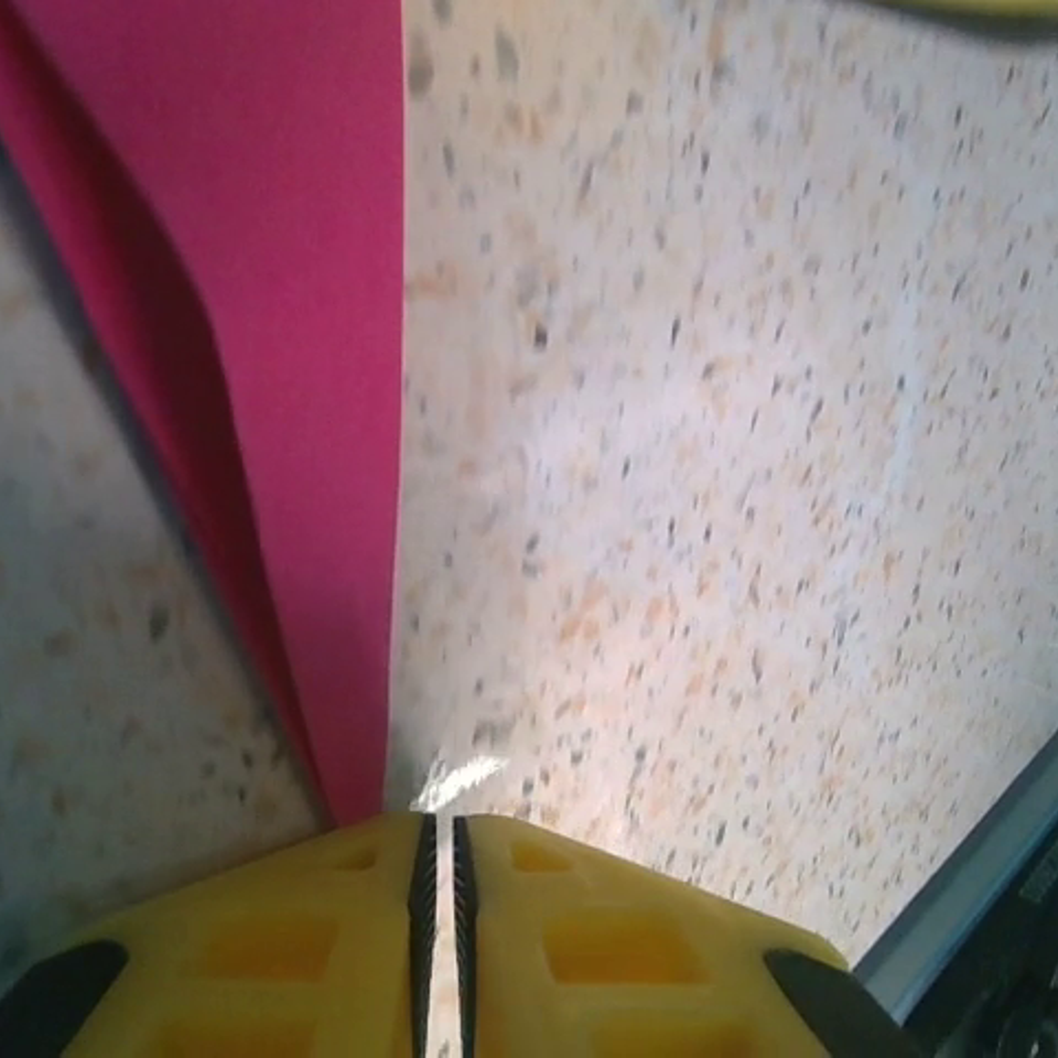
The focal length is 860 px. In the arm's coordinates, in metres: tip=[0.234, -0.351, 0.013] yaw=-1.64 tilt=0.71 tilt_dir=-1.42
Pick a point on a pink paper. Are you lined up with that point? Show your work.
Pink paper: pixel (208, 148)
Spot straight below the gripper: (425, 824)
Error right in the image ≈ -0.020 m
Error up in the image ≈ 0.069 m
Image right, in the arm's axes = (cos(yaw), sin(yaw)) = (cos(-1.64), sin(-1.64)) = (-0.069, -0.998)
Image up, in the arm's axes = (-sin(yaw), cos(yaw)) = (0.998, -0.069)
Move = error right × image right + error up × image up = -0.020 × (-0.069, -0.998) + 0.069 × (0.998, -0.069) = (0.070, 0.015) m
New position = tip + move = (0.234, -0.351) + (0.070, 0.015) = (0.304, -0.336) m
Distance to move = √(0.070² + 0.015²) = 0.072 m
Lined up (within 0.02 m)? 0.072 ≥ 0.02, so no
